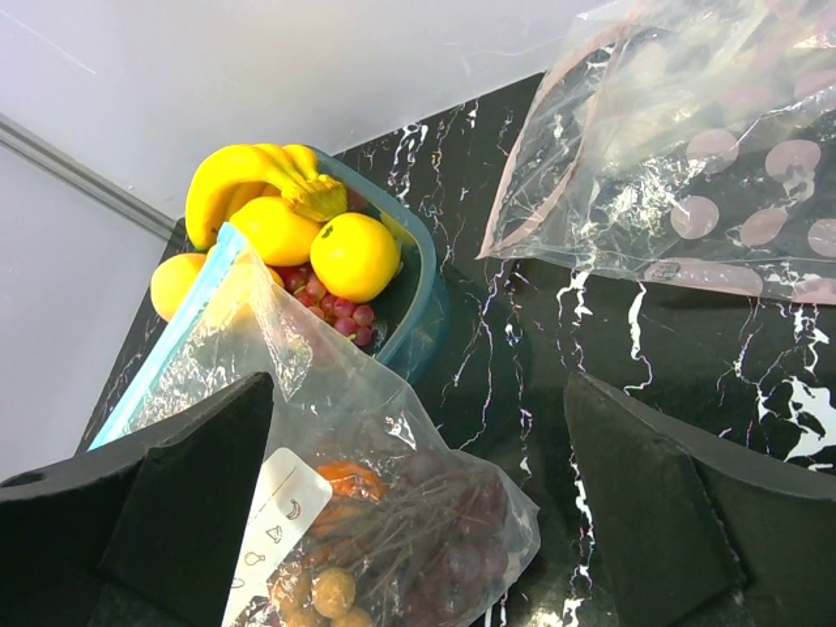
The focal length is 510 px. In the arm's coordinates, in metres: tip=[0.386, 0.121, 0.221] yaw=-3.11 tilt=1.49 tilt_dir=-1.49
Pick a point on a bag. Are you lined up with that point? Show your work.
Bag: pixel (672, 156)
Spot straight below the gripper: (621, 523)
Gap right in the picture ≈ 0.093 m
Gap up in the picture ≈ 0.185 m
Picture right, in the arm's axes = (cos(yaw), sin(yaw)) = (cos(-3.11), sin(-3.11)) = (-1.000, -0.032)
Picture up, in the arm's axes = (-sin(yaw), cos(yaw)) = (0.032, -1.000)
Move = gap right × picture right + gap up × picture up = 0.093 × (-1.000, -0.032) + 0.185 × (0.032, -1.000) = (-0.087, -0.188) m
Goal = tip + move = (0.386, 0.121) + (-0.087, -0.188) = (0.299, -0.067) m
Length of the move = √((-0.087)² + (-0.188)²) = 0.207 m
Lined up (within 0.02 m)? 0.207 ≥ 0.02, so no
